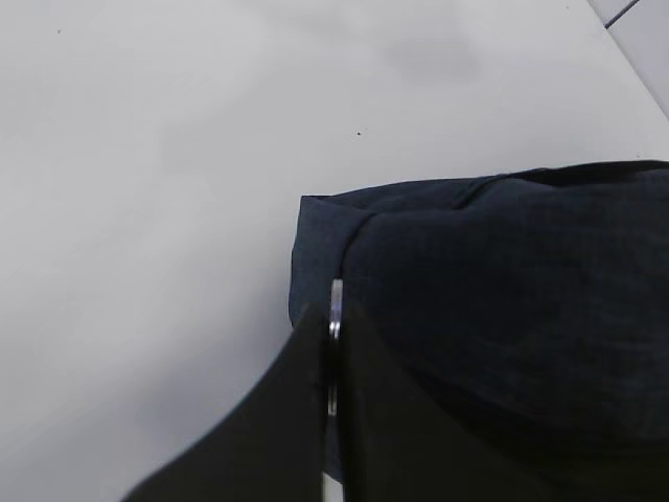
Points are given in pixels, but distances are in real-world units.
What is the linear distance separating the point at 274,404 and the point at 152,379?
0.19 m

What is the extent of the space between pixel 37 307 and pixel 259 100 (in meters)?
0.17

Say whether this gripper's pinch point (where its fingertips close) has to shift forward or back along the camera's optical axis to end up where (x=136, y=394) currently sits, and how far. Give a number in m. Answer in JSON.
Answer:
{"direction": "forward", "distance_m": 0.119}

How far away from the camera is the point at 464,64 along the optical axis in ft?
1.32

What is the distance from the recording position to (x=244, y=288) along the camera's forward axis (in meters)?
0.28

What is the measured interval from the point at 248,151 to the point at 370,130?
0.09 metres

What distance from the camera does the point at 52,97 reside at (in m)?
0.29

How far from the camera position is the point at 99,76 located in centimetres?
29.8

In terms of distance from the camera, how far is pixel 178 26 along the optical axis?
328mm

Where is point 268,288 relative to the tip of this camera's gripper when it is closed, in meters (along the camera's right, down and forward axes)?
(-0.037, 0.006, 0.161)

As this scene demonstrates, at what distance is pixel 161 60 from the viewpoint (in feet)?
1.03

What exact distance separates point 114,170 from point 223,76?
0.298 feet

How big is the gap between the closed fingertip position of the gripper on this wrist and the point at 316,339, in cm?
2.4

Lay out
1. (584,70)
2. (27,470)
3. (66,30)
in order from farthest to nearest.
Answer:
(584,70), (66,30), (27,470)

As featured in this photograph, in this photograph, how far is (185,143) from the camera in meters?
0.30

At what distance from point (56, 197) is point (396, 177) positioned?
7.79 inches

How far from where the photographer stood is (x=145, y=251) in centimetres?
27.0

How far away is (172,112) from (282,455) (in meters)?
0.27

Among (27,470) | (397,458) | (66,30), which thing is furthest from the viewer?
(66,30)

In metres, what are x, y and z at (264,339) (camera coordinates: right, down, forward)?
(-0.038, 0.057, 0.270)

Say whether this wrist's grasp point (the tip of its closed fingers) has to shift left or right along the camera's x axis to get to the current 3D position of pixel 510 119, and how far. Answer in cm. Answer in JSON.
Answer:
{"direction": "right", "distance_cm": 13.4}

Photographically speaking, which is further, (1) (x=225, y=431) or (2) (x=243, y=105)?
(2) (x=243, y=105)

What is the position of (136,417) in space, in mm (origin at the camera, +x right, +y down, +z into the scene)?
(-91, 85, 236)

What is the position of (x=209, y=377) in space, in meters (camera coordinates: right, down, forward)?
(-0.063, 0.072, 0.253)

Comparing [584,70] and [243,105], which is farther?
[584,70]

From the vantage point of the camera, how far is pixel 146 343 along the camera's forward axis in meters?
0.25

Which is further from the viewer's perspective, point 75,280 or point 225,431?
point 75,280
